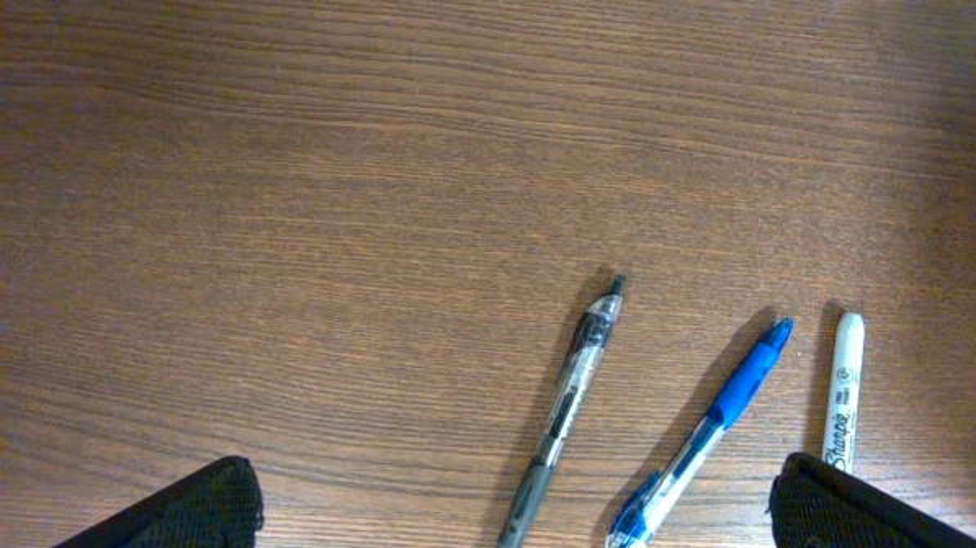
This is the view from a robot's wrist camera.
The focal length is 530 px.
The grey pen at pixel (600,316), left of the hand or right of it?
Right.

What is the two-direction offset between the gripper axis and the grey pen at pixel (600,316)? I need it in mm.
Right by 34 millimetres, down by 38 millimetres.

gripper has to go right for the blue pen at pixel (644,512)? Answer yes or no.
Yes.

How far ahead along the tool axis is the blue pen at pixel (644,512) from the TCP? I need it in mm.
95 millimetres.

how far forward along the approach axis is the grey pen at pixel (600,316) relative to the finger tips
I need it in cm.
13.4 centimetres.

